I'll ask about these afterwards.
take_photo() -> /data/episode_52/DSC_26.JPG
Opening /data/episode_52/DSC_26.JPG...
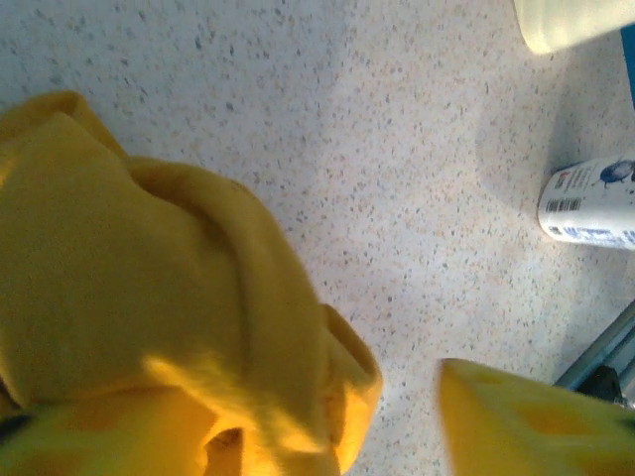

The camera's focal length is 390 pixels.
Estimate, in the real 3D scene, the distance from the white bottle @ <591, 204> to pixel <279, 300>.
approximately 263 millimeters

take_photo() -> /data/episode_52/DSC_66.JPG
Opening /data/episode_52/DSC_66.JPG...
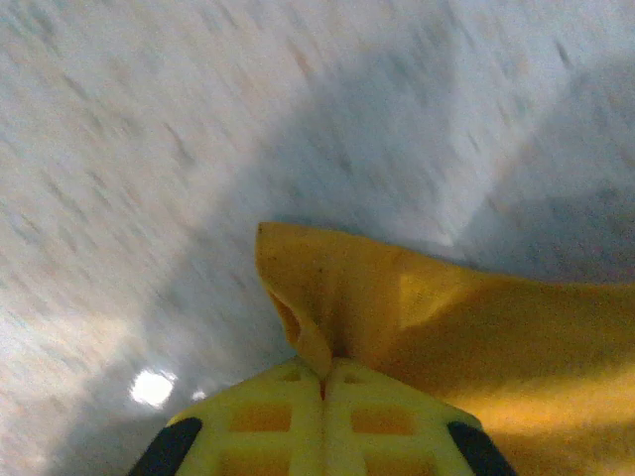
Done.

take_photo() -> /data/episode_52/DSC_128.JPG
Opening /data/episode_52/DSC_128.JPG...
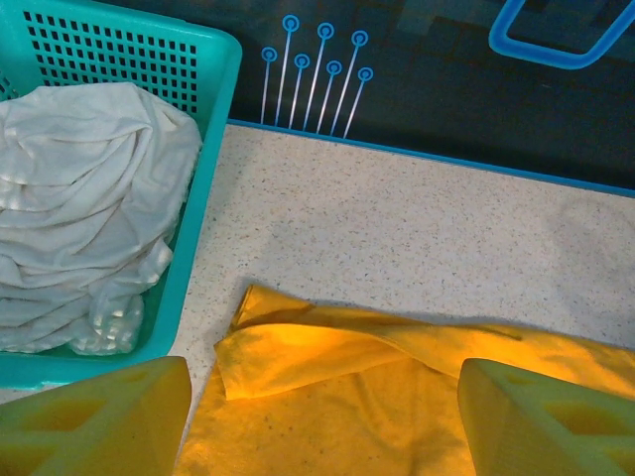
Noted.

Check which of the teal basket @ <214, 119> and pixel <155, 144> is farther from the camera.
pixel <155, 144>

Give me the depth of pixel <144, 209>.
approximately 352 millimeters

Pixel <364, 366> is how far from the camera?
approximately 338 millimeters

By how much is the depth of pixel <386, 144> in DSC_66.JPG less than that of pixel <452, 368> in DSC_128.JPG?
268 millimeters

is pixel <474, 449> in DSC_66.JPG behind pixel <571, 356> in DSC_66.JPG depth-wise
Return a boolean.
false

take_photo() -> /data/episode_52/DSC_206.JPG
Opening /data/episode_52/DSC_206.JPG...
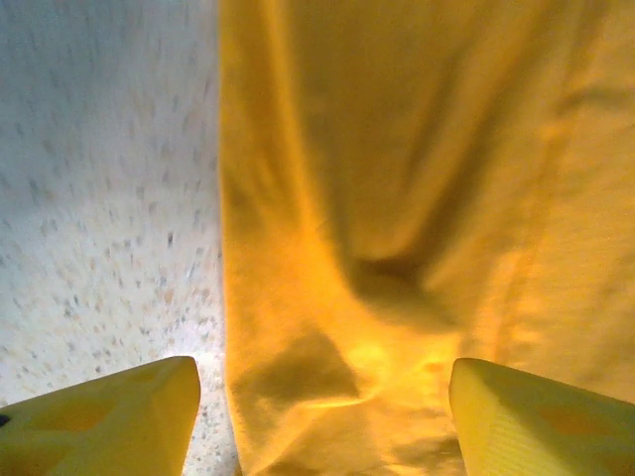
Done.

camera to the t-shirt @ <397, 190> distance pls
approximately 162 millimeters

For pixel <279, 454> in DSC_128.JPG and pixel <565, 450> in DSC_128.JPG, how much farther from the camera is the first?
approximately 243 millimeters

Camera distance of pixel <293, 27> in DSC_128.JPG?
approximately 397 millimeters

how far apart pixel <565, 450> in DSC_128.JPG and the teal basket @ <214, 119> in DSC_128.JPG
approximately 326 millimeters

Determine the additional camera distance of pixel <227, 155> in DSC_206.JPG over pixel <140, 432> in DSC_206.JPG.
approximately 85 millimeters

